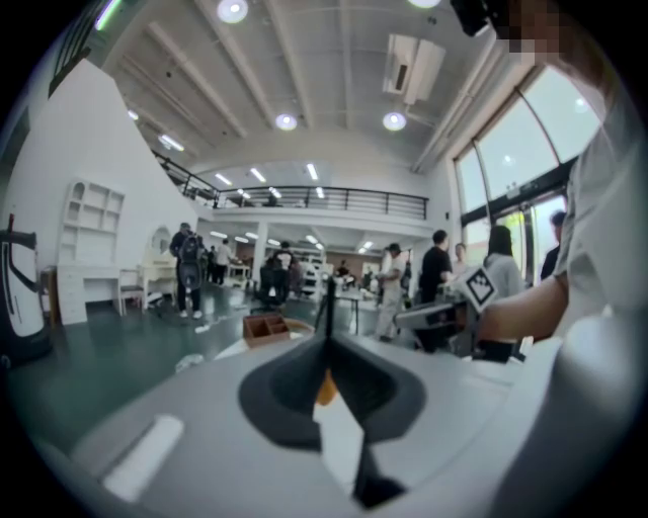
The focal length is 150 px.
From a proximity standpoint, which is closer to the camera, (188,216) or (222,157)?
(188,216)

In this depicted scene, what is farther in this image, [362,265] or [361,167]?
[362,265]

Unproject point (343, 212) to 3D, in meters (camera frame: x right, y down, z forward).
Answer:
(0.554, -1.317, 4.168)

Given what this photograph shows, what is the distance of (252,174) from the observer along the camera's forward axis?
7.03 metres

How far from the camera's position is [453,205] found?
2.96 m

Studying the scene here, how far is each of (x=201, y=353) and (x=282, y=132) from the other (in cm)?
694.1

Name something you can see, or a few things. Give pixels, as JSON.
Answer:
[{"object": "hollow", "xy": [324, 387]}]

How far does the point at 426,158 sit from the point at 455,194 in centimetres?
154.5

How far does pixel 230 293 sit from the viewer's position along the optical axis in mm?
3982

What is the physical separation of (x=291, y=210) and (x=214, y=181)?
6.92 metres

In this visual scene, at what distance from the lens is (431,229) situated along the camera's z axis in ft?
12.69

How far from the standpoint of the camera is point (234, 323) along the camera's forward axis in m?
2.21

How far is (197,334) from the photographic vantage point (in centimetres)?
158.8

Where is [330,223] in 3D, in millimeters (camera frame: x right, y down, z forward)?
(185, -1039, 4249)

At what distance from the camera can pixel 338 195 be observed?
4554mm

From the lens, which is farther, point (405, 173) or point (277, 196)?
point (277, 196)

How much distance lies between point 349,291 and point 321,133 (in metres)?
5.55

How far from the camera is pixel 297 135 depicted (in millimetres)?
4710
